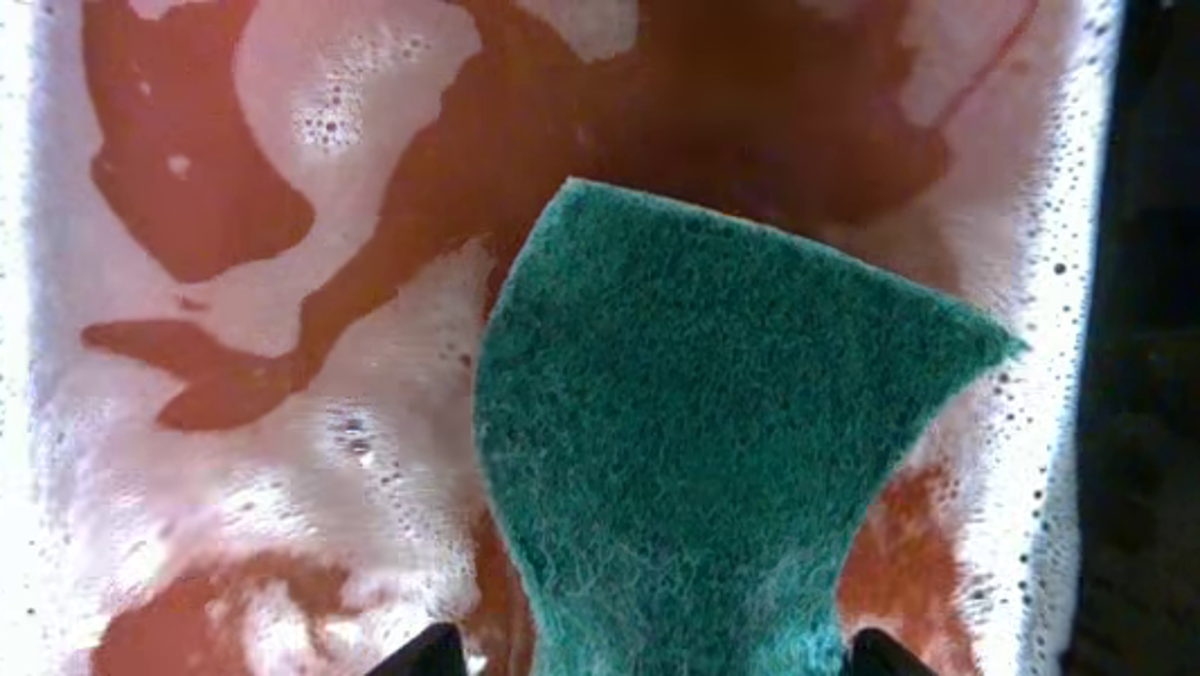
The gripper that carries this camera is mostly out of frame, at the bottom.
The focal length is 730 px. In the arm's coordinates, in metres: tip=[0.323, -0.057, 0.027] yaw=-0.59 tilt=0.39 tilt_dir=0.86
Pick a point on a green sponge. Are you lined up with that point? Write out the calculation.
Green sponge: pixel (696, 451)
Spot straight below the gripper: (649, 663)
Error right in the image ≈ 0.005 m
Error up in the image ≈ 0.028 m
Image right, in the arm's axes = (cos(yaw), sin(yaw)) = (cos(-0.59), sin(-0.59)) = (0.831, -0.556)
Image up, in the arm's axes = (-sin(yaw), cos(yaw)) = (0.556, 0.831)
Move = error right × image right + error up × image up = 0.005 × (0.831, -0.556) + 0.028 × (0.556, 0.831) = (0.020, 0.020) m
New position = tip + move = (0.323, -0.057) + (0.020, 0.020) = (0.343, -0.037) m
Distance to move = √(0.020² + 0.020²) = 0.028 m
Lined up (within 0.02 m)? 0.028 ≥ 0.02, so no
